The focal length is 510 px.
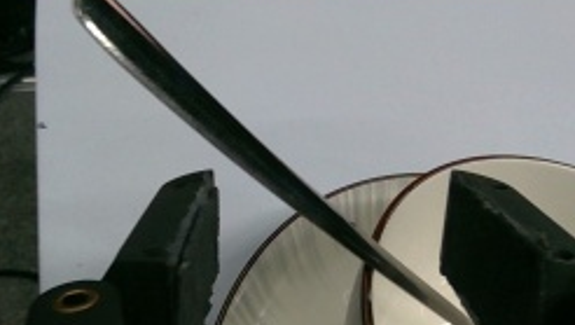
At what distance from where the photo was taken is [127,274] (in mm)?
71

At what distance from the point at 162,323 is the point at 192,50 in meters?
0.23

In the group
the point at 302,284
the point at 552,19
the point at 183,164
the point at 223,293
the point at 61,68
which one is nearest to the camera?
the point at 302,284

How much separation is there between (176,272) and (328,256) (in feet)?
0.35

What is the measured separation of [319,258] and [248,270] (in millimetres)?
28

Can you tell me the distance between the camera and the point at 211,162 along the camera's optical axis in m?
0.23

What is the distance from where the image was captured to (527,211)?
83mm

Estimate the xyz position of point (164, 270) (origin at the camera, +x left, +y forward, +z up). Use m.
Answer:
(0.017, 0.071, -0.015)

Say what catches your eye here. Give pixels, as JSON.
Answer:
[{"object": "spoon", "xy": [260, 162]}]

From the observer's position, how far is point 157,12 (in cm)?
29.8

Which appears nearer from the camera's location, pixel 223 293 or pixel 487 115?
pixel 223 293

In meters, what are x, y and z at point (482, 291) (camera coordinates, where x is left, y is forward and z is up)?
(-0.034, 0.087, -0.022)

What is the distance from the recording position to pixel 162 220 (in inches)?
3.19

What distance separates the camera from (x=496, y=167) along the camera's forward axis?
0.15m

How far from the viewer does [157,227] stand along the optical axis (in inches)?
3.10

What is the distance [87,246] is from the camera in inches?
7.55

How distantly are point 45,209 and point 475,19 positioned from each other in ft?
0.99

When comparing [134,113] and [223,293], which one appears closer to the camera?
[223,293]
